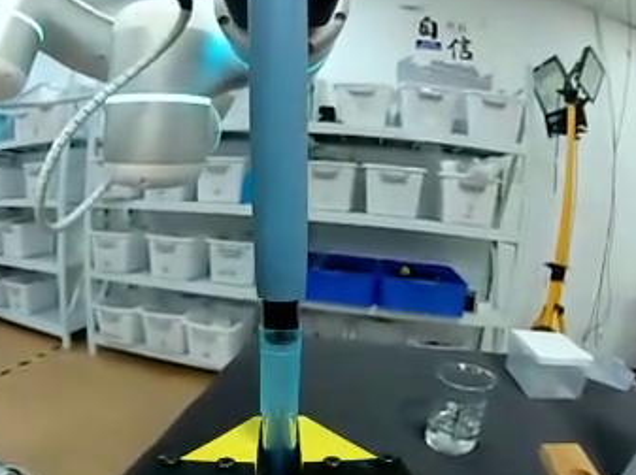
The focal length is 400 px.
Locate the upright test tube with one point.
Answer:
(274, 404)

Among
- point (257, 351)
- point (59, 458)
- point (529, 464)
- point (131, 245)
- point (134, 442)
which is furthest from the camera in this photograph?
point (131, 245)

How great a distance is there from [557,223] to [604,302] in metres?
0.642

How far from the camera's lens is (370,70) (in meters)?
2.278

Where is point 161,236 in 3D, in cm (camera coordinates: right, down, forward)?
(-82.1, -1.6, 198.7)

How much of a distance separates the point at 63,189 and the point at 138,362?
1.154 meters

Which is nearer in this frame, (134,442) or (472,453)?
(472,453)

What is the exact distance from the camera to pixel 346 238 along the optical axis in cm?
241.7

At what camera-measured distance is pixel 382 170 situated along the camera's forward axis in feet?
5.919

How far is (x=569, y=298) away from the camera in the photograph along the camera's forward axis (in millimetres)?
2146

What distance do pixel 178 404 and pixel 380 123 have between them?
168.2 centimetres

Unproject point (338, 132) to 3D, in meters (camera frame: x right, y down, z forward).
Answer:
(0.101, -0.490, 1.821)

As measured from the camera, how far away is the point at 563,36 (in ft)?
6.730

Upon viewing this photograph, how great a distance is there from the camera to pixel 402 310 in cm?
177.5

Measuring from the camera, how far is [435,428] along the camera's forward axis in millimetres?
368

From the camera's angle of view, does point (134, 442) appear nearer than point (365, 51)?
Yes

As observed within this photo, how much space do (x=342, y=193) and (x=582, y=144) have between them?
161.8cm

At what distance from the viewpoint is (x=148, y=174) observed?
1.073ft
